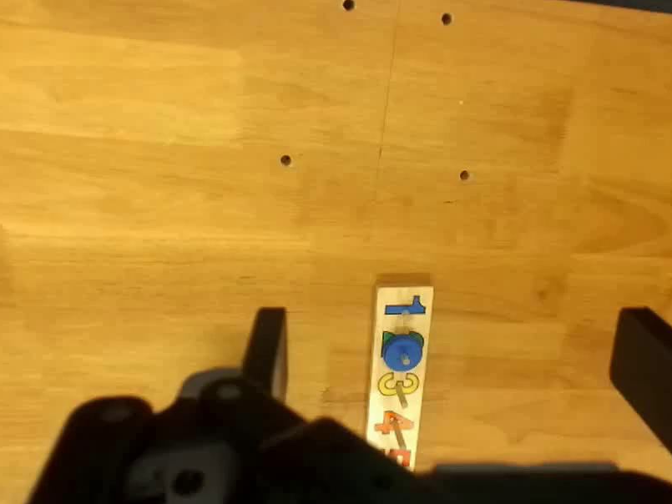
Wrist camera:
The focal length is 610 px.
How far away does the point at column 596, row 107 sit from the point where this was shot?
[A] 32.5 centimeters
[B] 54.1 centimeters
[B] 54.1 centimeters
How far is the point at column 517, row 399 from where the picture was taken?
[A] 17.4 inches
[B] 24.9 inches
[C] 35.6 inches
[B] 24.9 inches
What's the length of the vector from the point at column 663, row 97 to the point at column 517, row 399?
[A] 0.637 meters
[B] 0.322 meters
[B] 0.322 meters
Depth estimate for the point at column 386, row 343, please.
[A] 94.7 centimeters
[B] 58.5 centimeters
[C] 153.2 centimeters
[B] 58.5 centimeters
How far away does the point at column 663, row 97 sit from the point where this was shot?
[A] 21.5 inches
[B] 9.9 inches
[A] 21.5 inches
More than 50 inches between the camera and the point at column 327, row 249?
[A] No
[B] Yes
[A] No
